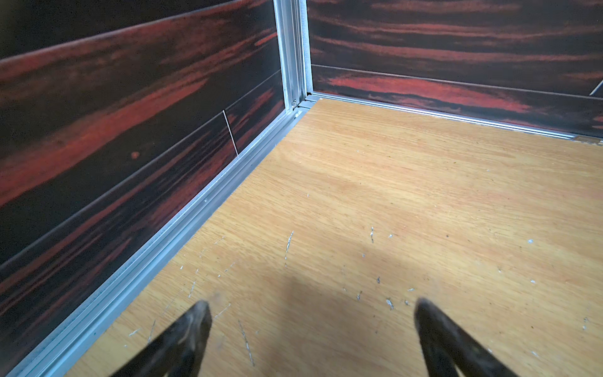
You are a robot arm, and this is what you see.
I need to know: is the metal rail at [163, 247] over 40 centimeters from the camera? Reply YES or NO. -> NO
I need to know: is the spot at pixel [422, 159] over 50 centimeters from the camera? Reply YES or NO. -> NO
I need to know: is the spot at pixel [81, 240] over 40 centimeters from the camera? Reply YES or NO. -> NO
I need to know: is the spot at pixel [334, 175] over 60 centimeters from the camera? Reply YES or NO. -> NO
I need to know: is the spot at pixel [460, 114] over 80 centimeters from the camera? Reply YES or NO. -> NO
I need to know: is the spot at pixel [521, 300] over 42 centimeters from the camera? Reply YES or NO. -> NO
